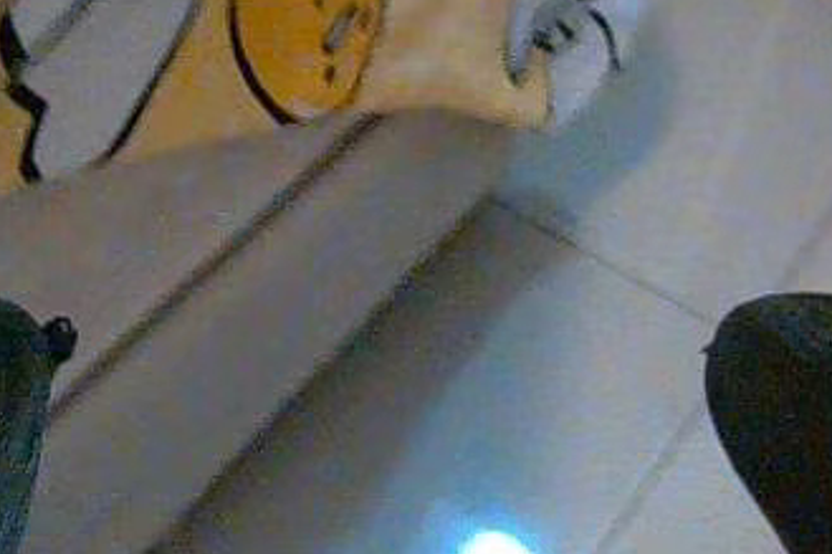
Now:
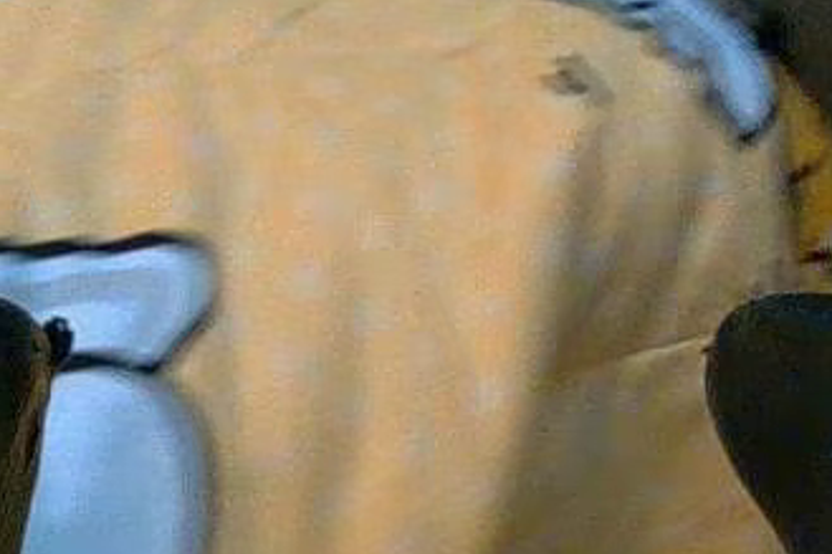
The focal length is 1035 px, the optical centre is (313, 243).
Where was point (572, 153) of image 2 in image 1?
out of view
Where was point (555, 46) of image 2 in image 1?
out of view
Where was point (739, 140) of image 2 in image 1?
out of view
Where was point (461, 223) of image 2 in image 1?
out of view
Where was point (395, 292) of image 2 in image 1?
out of view
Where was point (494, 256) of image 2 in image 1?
out of view
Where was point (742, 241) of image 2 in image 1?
out of view
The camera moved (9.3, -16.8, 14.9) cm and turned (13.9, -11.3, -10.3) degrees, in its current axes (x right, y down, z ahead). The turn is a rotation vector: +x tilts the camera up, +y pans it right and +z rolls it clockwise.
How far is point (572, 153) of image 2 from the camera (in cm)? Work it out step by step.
Match in image 1: out of view, so can't triangulate
Depth ~ 35.3 cm
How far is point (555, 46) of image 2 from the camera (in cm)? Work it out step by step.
Match in image 1: out of view, so can't triangulate
Depth ~ 38.9 cm
